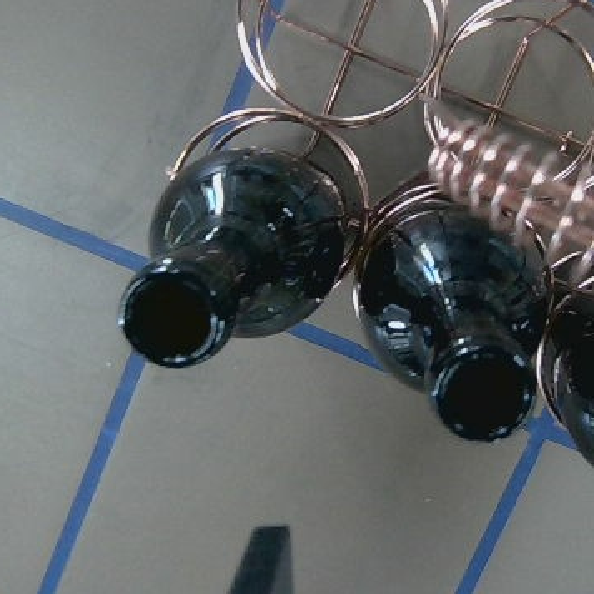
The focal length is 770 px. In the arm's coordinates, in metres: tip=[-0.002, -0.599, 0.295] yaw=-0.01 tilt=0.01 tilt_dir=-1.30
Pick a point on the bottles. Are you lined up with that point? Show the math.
Bottles: at (250, 235)
Where the gripper would land: (407, 323)
Gap right in the image ≈ -0.054 m
Gap up in the image ≈ 0.063 m
Image right, in the arm's axes = (cos(yaw), sin(yaw)) = (cos(-0.01), sin(-0.01)) = (1.000, -0.010)
Image up, in the arm's axes = (-sin(yaw), cos(yaw)) = (0.010, 1.000)
Move = gap right × image right + gap up × image up = -0.054 × (1.000, -0.010) + 0.063 × (0.010, 1.000) = (-0.053, 0.064) m
New position = tip + move = (-0.002, -0.599) + (-0.053, 0.064) = (-0.055, -0.535) m
Length of the move = √((-0.053)² + 0.064²) = 0.083 m
Lined up (within 0.02 m)? 0.083 ≥ 0.02, so no
